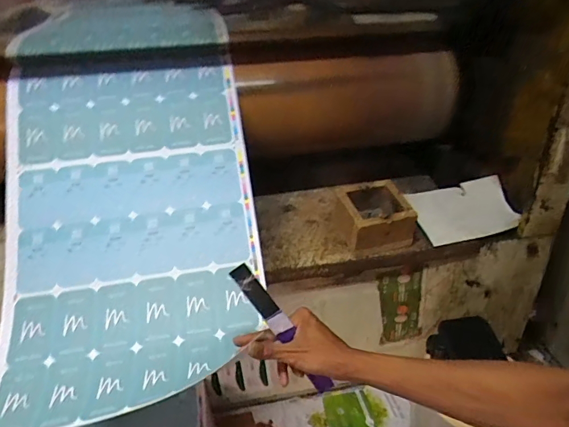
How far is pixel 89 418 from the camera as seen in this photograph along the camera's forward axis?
0.495 meters

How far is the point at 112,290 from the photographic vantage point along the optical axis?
0.614 m

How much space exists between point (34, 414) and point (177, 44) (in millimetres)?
591

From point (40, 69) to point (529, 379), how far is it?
2.762ft

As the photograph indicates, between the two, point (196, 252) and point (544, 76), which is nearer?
point (196, 252)

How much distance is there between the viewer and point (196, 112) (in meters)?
0.730

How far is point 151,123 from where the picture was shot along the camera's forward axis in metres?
0.713

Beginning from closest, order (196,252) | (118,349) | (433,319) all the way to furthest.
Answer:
(118,349)
(196,252)
(433,319)

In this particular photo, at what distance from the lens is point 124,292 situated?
2.014ft

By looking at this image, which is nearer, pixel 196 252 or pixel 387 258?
pixel 196 252

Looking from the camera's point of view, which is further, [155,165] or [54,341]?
[155,165]

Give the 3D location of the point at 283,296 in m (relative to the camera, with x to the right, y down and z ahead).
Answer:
(-0.002, 0.160, 0.830)

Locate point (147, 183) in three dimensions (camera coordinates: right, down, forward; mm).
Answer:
(-213, -46, 673)

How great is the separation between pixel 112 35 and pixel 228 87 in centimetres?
20.9

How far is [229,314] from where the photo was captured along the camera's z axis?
1.982ft

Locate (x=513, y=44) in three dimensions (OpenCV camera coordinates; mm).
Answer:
(402, -297, 761)

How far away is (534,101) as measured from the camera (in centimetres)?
89.2

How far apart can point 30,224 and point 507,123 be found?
0.926m

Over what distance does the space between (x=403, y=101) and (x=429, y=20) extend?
209mm

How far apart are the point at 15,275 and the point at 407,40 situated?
0.805 meters

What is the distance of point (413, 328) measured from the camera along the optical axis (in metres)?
0.935

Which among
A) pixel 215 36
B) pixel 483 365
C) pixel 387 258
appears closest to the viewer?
pixel 483 365

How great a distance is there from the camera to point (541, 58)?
0.796 meters
